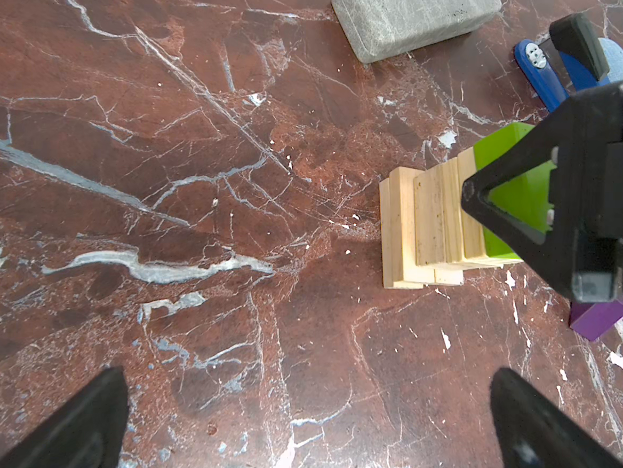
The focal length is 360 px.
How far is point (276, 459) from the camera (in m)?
0.21
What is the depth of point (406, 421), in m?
0.24
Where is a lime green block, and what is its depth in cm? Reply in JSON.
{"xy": [522, 195], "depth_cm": 17.5}
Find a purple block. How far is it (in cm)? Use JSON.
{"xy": [593, 317], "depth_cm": 30.6}
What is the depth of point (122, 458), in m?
0.18
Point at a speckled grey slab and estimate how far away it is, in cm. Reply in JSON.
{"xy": [408, 4], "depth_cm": 30.0}
